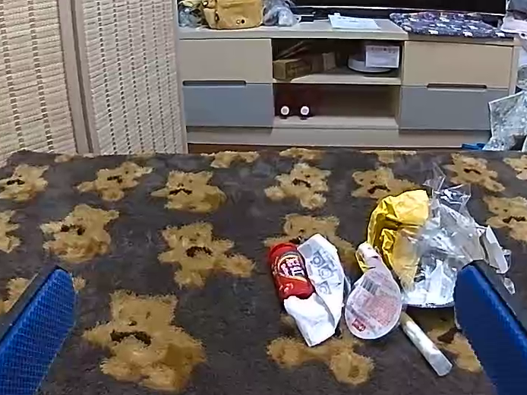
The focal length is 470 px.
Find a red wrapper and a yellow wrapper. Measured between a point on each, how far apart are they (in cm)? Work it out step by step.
Red wrapper: pixel (290, 271), depth ≈ 46.8 cm
Yellow wrapper: pixel (395, 223), depth ≈ 47.3 cm
Difference in the image plane ≈ 12.0 cm
Depth difference = 47.3 − 46.8 = 0.5 cm
Total distance = √(difference in the image plane² + depth difference²) = √(12.0² + 0.5²) = 12.0 cm
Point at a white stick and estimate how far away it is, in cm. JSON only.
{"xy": [425, 344], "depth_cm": 37.7}
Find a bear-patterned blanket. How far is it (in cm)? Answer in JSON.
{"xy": [146, 245], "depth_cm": 55.8}
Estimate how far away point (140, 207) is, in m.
0.645
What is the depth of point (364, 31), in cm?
174.0
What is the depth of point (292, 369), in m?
0.373
